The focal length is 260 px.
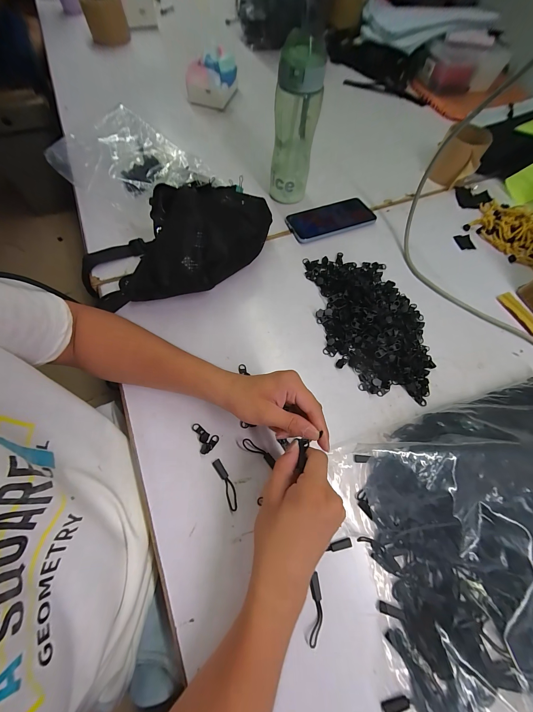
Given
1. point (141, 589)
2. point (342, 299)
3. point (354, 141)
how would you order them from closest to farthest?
point (141, 589)
point (342, 299)
point (354, 141)

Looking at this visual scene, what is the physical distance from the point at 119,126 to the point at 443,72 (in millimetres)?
786

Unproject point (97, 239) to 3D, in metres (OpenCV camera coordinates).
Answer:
(-0.293, -0.202, 0.447)

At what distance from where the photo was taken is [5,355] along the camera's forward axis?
0.223 meters

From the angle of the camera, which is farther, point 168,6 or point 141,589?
point 168,6

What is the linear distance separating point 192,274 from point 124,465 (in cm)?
26.3

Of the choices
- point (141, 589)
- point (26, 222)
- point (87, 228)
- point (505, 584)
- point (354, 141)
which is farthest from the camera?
point (26, 222)

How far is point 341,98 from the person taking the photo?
67.2 centimetres

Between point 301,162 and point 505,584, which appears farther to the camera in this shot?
point 301,162

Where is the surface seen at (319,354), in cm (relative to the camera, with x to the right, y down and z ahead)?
(8.0, -0.2, 38.8)

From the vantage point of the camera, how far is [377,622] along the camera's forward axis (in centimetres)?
26.9

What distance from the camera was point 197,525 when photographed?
0.958 feet

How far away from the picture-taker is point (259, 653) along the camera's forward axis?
0.198 meters

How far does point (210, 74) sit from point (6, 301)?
0.664m

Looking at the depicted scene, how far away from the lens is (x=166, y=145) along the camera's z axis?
53.4 centimetres

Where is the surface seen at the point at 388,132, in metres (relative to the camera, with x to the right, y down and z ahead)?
(0.334, -0.612, 0.707)

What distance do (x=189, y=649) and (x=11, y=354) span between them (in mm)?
323

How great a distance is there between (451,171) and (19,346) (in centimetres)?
75.8

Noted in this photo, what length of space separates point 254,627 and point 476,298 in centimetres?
54.2

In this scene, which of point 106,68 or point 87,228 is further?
point 106,68

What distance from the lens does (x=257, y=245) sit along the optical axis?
0.391 meters

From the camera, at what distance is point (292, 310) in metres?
0.411

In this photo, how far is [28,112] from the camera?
105.1 cm
